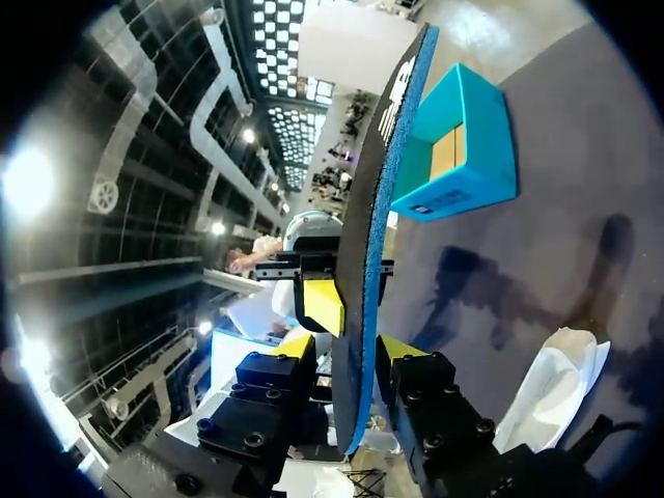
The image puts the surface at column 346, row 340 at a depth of 10.9 cm.
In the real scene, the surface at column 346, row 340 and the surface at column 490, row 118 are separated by 45.5 cm, point to point.
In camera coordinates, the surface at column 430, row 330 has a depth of 50.1 cm.
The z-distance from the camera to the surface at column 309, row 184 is 722.8 cm.
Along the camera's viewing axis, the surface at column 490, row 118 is 29.3 cm out.
